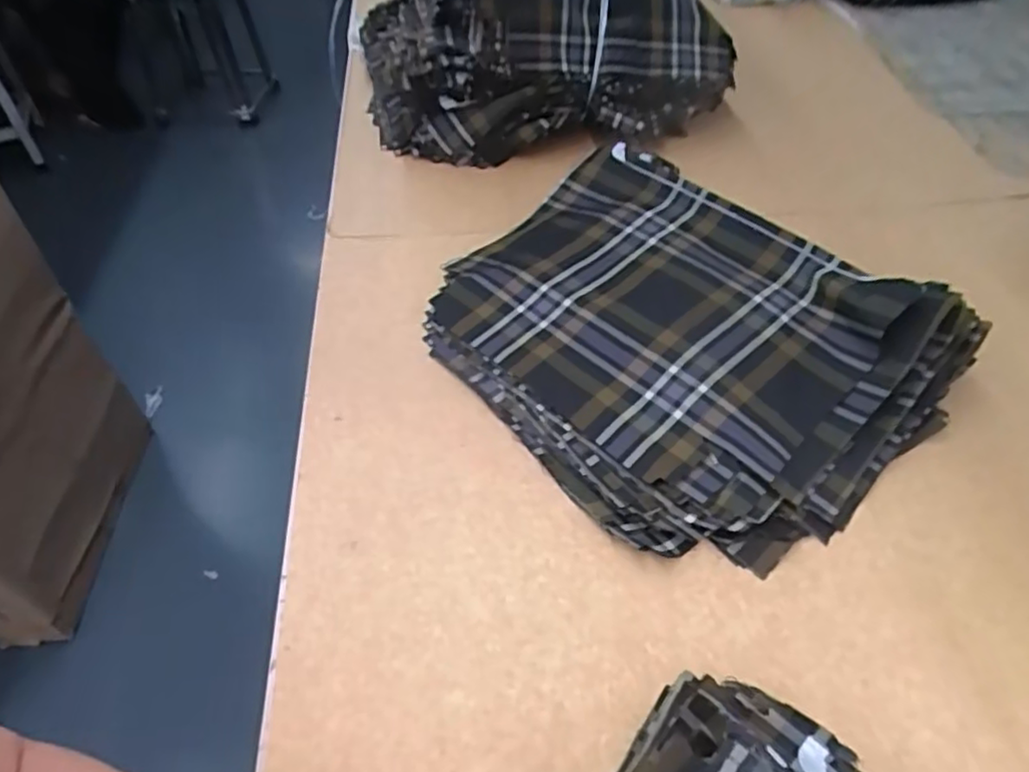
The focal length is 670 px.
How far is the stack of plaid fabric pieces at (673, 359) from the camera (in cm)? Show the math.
Edge pixels: (445, 267), (891, 463)
Physical span ~ 40.5 cm
Span in pixels = sqrt((891 - 445)**2 + (463 - 267)**2) = 487 px
Depth = focal length * physical span / span in pixels = 670 * 40.5 / 487 = 55.7 cm
